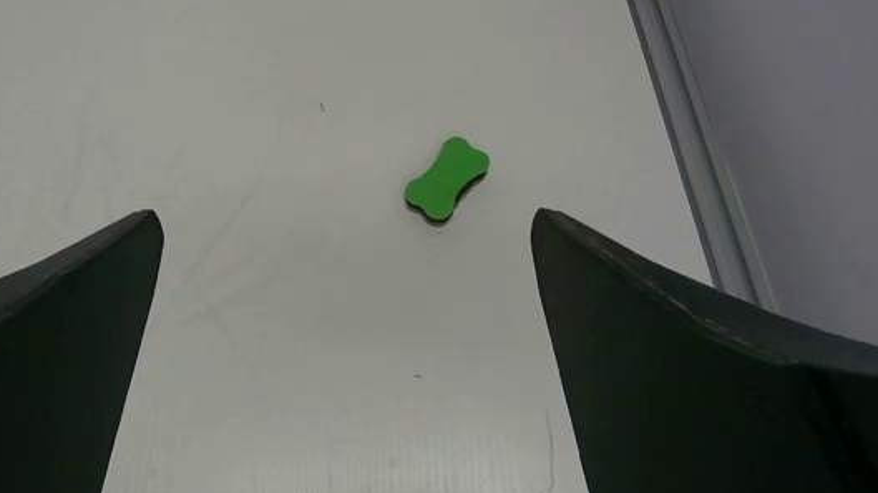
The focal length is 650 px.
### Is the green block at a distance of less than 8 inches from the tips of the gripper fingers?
No

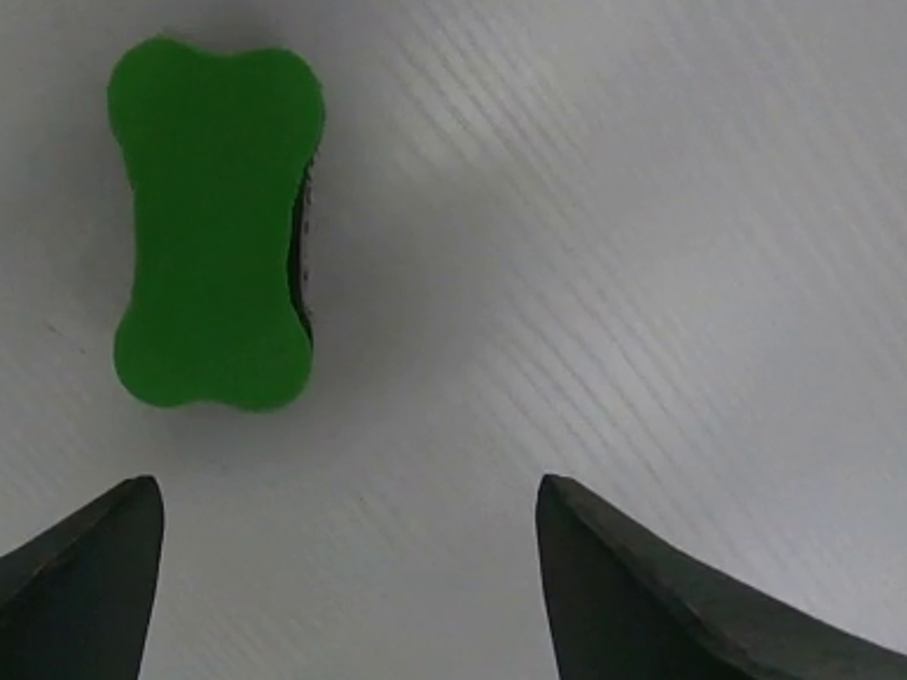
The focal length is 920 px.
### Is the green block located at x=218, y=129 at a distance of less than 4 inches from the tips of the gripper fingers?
Yes

